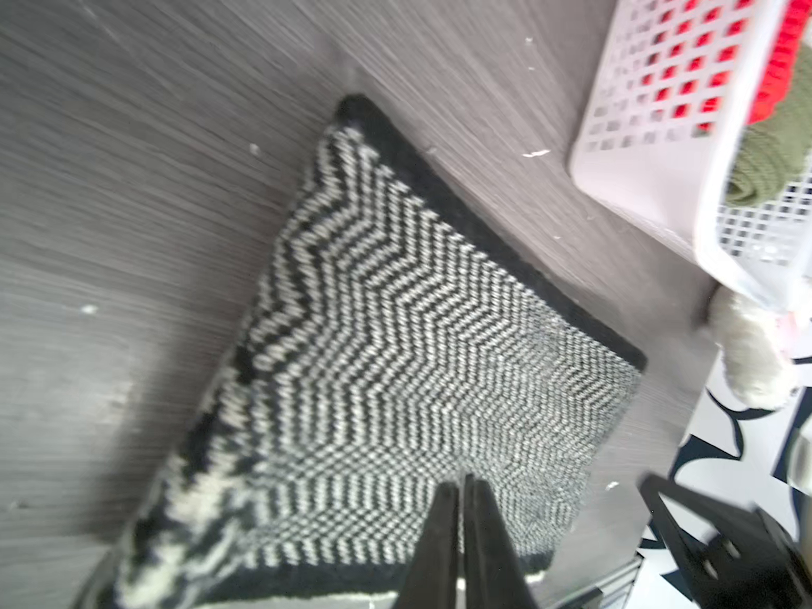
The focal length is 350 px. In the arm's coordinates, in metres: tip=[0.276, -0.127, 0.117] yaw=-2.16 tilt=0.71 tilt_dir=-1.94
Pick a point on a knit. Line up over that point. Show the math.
Knit: at (380, 339)
Going straight down, the gripper lands at: (324, 371)
Error right in the picture ≈ 0.029 m
Error up in the picture ≈ 0.006 m
Picture right, in the arm's axes = (cos(yaw), sin(yaw)) = (cos(-2.16), sin(-2.16)) = (-0.556, -0.831)
Picture up, in the arm's axes = (-sin(yaw), cos(yaw)) = (0.831, -0.556)
Move = error right · picture right + error up · picture up = 0.029 · (-0.556, -0.831) + 0.006 · (0.831, -0.556) = (-0.011, -0.027) m
Goal = tip + move = (0.276, -0.127) + (-0.011, -0.027) = (0.265, -0.154) m
Distance to move = √((-0.011)² + (-0.027)²) = 0.029 m
Lined up already (within 0.02 m)? 0.029 ≥ 0.02, so no
